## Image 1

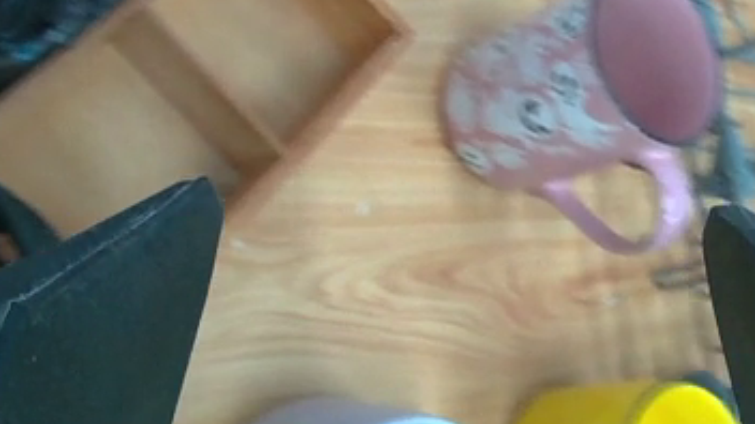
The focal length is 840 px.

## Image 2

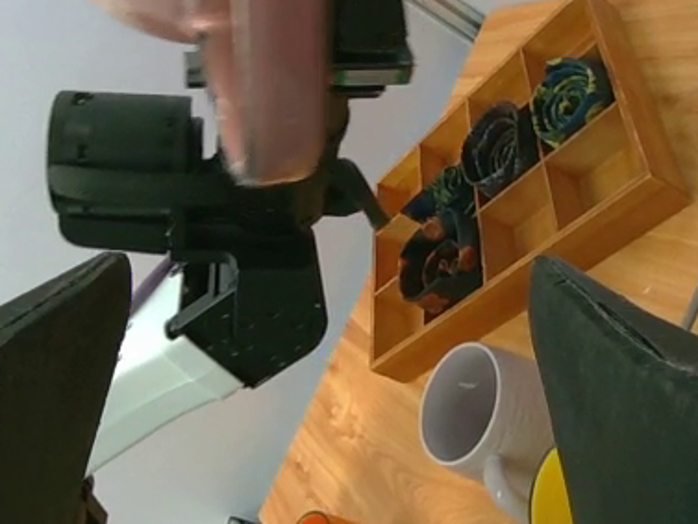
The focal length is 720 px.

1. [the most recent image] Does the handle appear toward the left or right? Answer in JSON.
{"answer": "right"}
